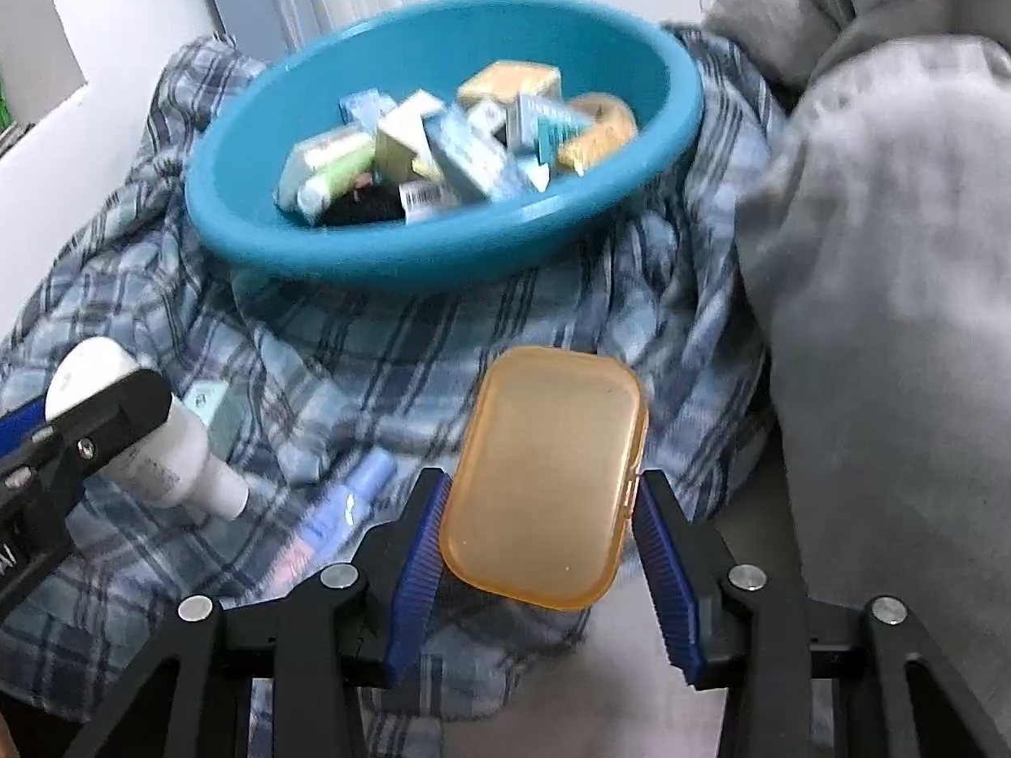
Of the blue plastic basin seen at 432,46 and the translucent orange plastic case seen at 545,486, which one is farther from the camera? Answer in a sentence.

Seen from the camera, of the translucent orange plastic case seen at 545,486 and the blue plastic basin seen at 432,46 the further one is the blue plastic basin.

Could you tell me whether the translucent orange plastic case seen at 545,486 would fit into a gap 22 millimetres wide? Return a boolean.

False

